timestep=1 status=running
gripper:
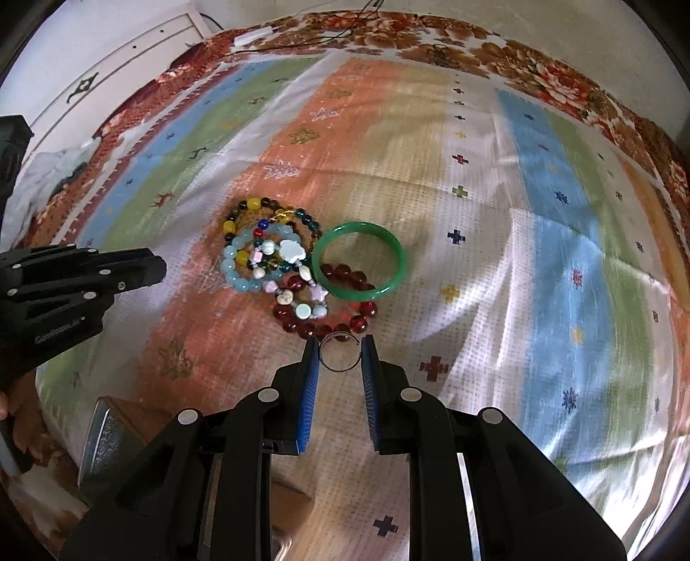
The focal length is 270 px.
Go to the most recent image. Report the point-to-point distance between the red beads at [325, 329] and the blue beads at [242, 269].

Approximately 0.090 m

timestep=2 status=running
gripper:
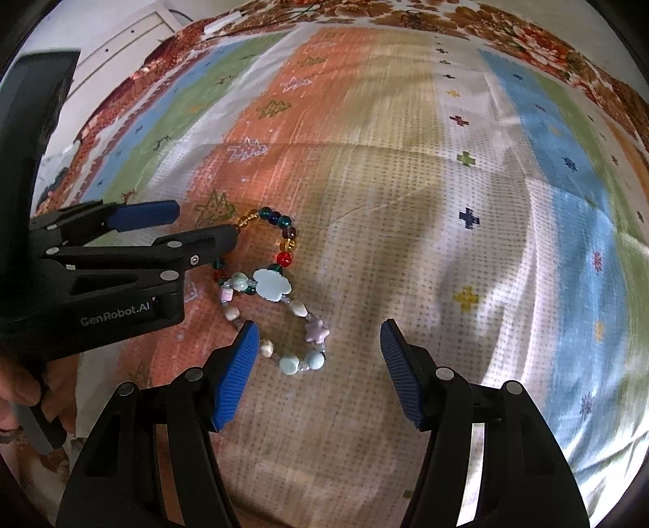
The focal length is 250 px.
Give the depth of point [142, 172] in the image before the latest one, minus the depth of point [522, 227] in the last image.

0.169 m

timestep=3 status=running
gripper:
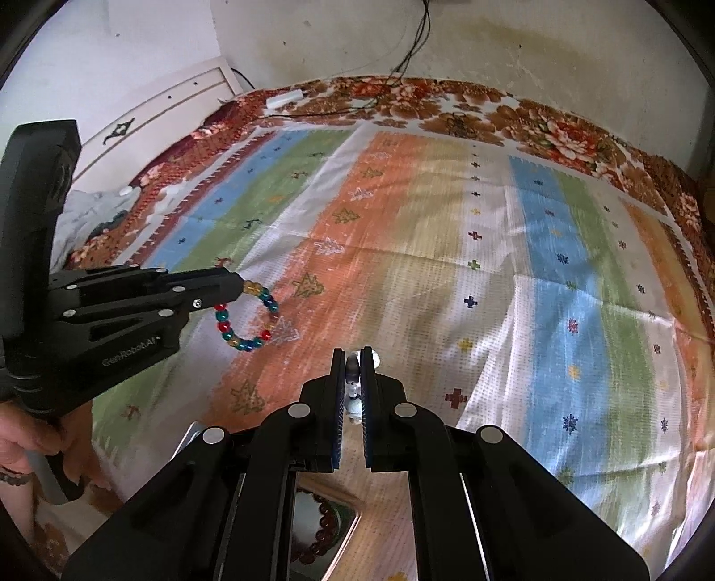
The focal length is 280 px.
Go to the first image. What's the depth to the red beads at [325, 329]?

Approximately 0.187 m

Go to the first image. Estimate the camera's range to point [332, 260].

Approximately 0.214 m

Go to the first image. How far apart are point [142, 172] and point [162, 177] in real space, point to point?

Approximately 0.075 m

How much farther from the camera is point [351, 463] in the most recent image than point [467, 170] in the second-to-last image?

0.044 m

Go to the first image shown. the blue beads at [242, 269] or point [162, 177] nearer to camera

The blue beads at [242, 269]

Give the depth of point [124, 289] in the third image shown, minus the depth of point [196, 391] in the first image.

-0.049 m

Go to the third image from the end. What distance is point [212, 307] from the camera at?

Approximately 0.200 m

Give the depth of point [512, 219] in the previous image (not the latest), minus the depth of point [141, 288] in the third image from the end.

-0.071 m

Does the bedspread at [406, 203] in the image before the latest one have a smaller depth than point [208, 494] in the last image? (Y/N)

N

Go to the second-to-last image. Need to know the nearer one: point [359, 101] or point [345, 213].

Point [345, 213]

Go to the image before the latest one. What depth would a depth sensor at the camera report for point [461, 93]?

Approximately 0.202 m

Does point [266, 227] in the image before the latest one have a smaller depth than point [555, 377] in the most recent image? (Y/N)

Y

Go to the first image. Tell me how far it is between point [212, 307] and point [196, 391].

Approximately 0.070 m

